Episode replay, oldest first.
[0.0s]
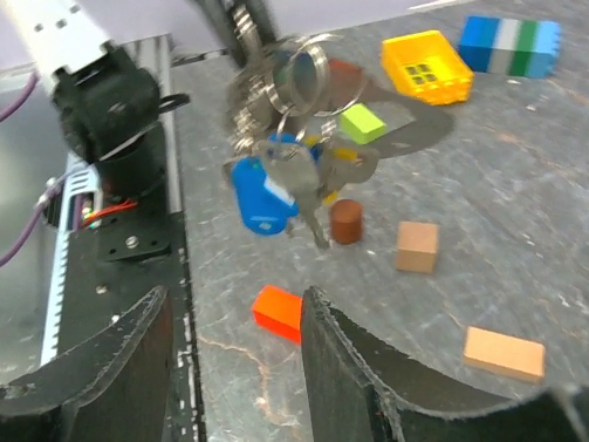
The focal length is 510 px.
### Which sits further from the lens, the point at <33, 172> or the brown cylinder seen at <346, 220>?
The point at <33, 172>.

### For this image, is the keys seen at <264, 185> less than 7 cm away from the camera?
No.

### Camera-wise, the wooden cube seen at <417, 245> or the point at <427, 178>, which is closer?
The wooden cube seen at <417, 245>.

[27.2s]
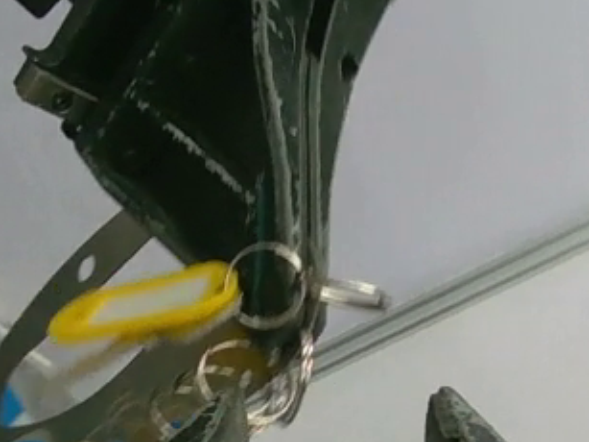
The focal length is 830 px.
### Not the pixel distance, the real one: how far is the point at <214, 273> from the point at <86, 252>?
7.8 cm.

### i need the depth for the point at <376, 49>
80.9 cm.

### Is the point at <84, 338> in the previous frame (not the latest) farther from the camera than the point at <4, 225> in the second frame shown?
No.

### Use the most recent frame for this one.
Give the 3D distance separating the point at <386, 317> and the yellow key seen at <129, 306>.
86.1 cm.

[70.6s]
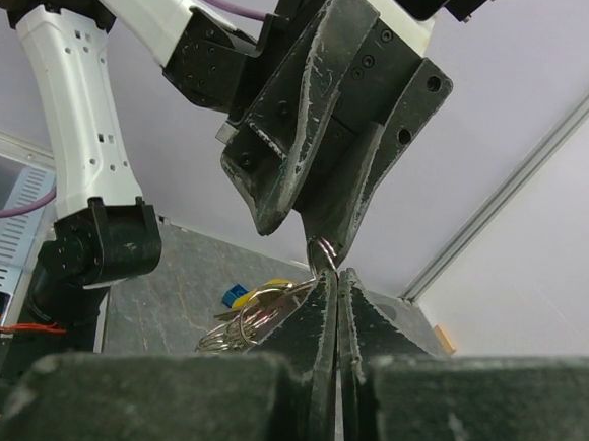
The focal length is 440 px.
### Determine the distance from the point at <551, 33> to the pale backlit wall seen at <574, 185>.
30.2 cm.

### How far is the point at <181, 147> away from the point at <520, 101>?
65.2 cm.

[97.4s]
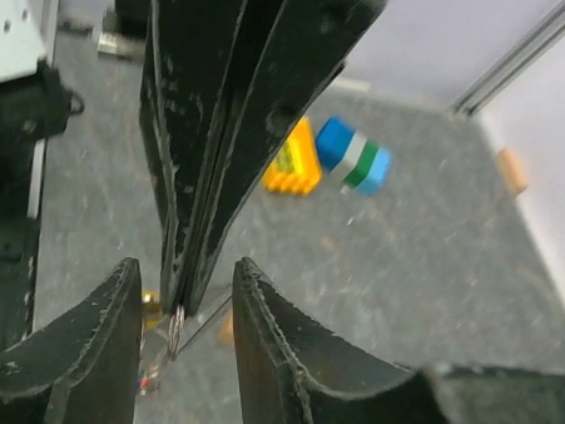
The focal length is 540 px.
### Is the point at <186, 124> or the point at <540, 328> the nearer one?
The point at <186, 124>.

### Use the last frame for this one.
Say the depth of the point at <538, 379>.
3.6 cm.

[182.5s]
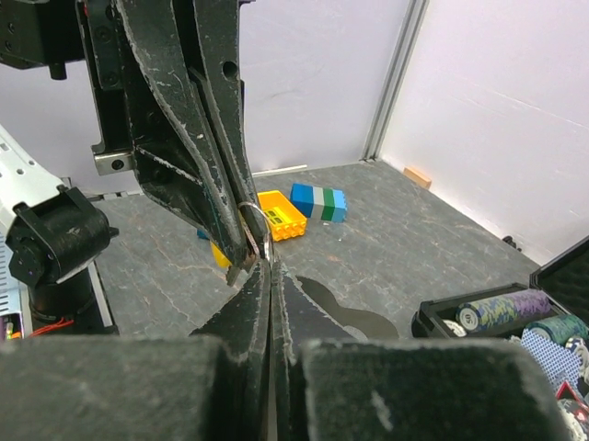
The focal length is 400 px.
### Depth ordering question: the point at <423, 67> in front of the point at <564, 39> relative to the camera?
No.

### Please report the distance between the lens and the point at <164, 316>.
48.0 cm.

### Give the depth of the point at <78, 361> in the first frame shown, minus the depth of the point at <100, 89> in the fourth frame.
-54.1 cm.

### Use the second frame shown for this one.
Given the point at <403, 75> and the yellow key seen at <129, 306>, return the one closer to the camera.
The yellow key seen at <129, 306>.

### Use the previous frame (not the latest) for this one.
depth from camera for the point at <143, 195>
57.5 cm.

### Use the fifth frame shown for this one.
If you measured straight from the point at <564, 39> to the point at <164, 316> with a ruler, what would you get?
75.7 cm.

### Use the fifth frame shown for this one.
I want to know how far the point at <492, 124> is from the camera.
79.3 cm.

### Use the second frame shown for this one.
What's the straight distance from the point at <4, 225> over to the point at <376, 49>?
40.5 cm.

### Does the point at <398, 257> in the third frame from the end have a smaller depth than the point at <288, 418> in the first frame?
No.

